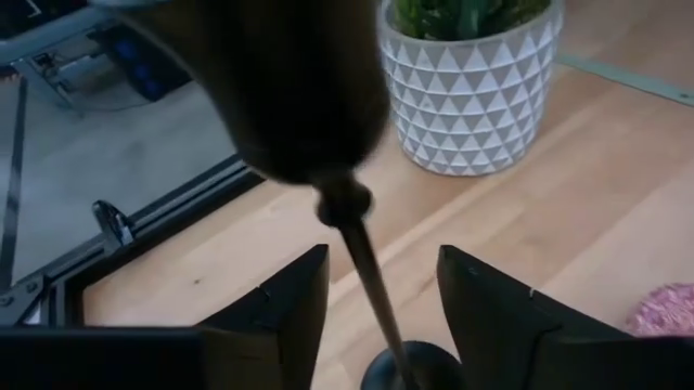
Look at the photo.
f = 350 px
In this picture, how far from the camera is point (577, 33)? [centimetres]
41.4 centimeters.
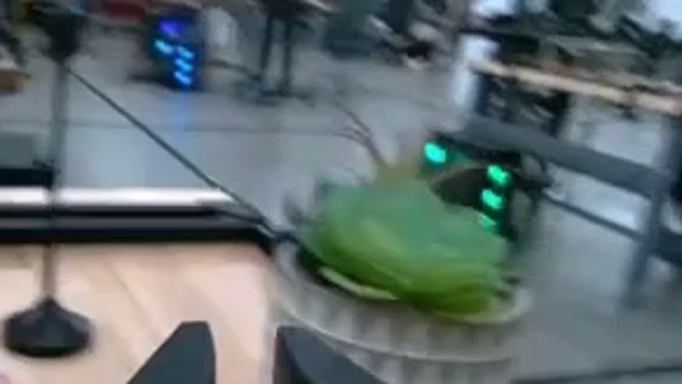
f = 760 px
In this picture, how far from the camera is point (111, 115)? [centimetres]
505.4 centimeters.
